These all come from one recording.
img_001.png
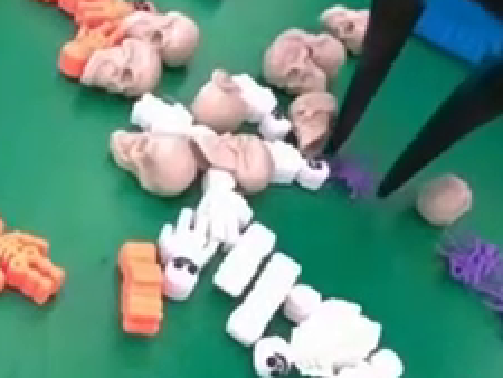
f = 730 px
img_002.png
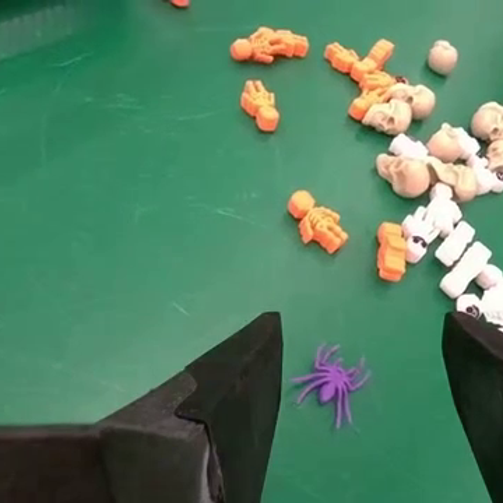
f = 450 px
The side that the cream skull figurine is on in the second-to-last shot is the left.
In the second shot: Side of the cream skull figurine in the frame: right.
